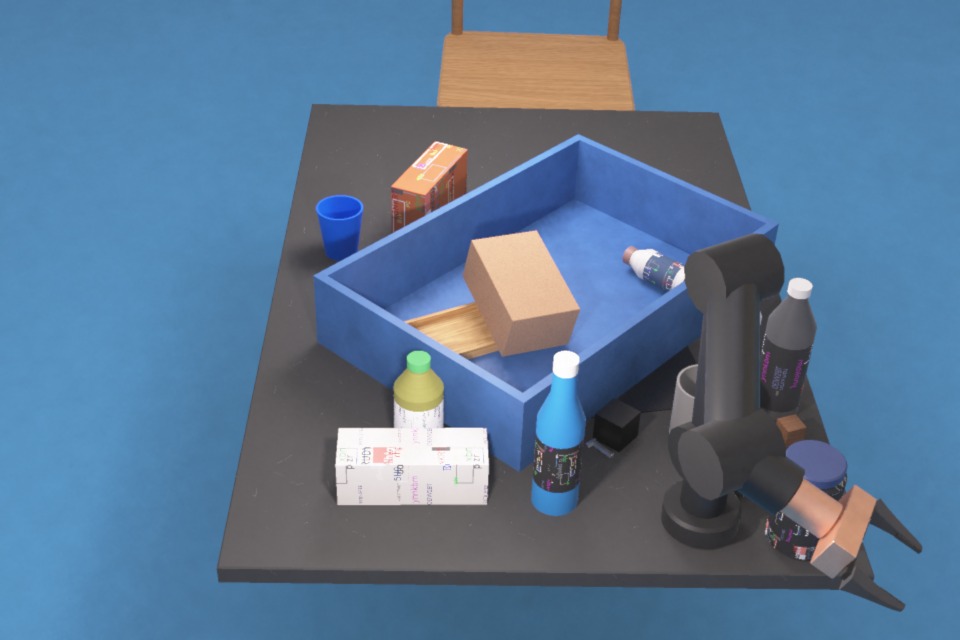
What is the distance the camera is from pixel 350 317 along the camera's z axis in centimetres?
182.7

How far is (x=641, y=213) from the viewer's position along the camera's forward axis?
216.6 cm

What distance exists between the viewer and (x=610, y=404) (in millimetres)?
1753

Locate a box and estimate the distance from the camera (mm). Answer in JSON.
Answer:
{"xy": [412, 466], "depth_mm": 1611}

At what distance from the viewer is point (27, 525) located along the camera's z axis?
2.423 metres

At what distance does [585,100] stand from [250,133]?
3.882ft

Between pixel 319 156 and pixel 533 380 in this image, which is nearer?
pixel 533 380

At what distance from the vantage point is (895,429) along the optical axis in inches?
106.81

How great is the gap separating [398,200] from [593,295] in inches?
13.90

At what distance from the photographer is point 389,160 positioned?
2357mm

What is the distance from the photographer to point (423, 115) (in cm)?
250.1

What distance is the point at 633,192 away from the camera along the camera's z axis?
2158mm

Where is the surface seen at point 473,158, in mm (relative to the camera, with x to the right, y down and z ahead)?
(-12, -297, 2372)

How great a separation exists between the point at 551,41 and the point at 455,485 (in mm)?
1747

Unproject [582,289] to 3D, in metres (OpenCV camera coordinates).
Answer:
(0.162, -0.048, 2.041)

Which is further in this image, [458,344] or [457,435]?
[458,344]

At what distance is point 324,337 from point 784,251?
1.690 metres

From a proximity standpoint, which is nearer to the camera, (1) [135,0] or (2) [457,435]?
(2) [457,435]
